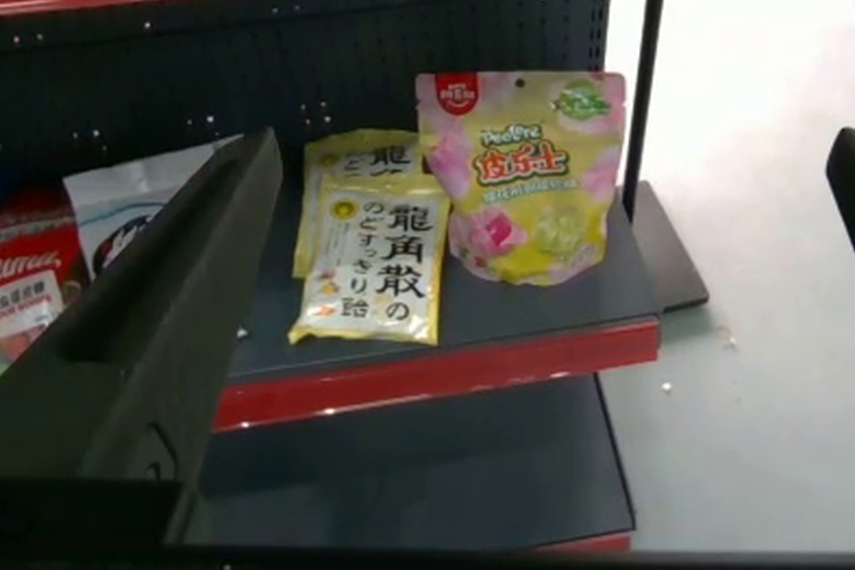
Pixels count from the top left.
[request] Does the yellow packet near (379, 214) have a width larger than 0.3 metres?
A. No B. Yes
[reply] A.
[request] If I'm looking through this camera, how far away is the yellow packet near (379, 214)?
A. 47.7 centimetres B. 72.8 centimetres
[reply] B.
